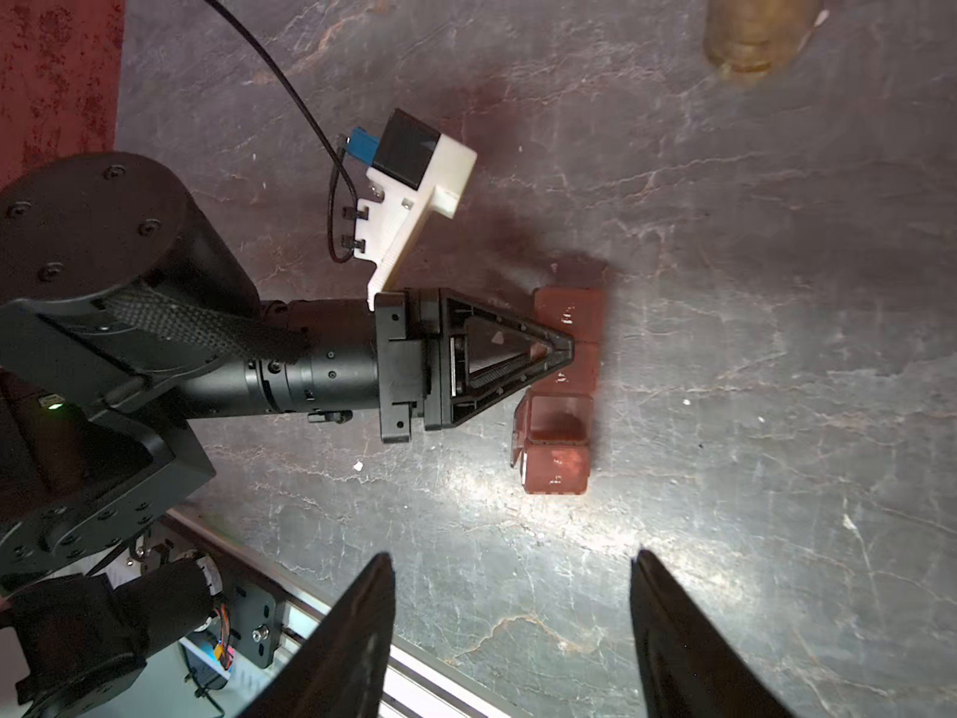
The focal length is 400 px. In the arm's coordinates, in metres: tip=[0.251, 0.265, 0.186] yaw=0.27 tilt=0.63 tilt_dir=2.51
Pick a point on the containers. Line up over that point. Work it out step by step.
Containers: pixel (564, 373)
Going straight down, the gripper lands at: (618, 438)
Gap right in the picture ≈ -0.027 m
Gap up in the picture ≈ 0.039 m
Picture right, in the arm's axes = (cos(yaw), sin(yaw)) = (cos(0.27), sin(0.27)) = (0.964, 0.267)
Picture up, in the arm's axes = (-sin(yaw), cos(yaw)) = (-0.267, 0.964)
Move = gap right * picture right + gap up * picture up = -0.027 * (0.964, 0.267) + 0.039 * (-0.267, 0.964) = (-0.036, 0.030) m
New position = tip + move = (0.251, 0.265) + (-0.036, 0.030) = (0.215, 0.295) m
Length of the move = sqrt((-0.036)^2 + 0.030^2) = 0.047 m
Lined up to begin with (within 0.02 m)? 0.047 >= 0.02, so no
